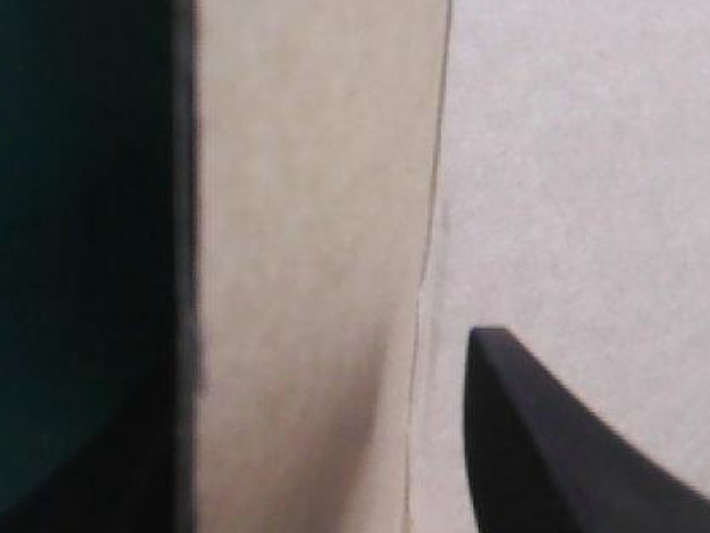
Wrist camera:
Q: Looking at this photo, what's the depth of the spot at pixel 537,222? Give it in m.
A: The depth is 0.178 metres.
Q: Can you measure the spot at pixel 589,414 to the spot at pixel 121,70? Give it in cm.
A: They're about 8.2 centimetres apart.
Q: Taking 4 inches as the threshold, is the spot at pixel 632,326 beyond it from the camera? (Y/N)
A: Y
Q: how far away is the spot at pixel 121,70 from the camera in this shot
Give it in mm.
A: About 125 millimetres.
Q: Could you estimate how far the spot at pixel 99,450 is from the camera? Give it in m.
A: 0.088 metres or so.
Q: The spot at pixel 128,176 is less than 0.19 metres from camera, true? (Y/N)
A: Y
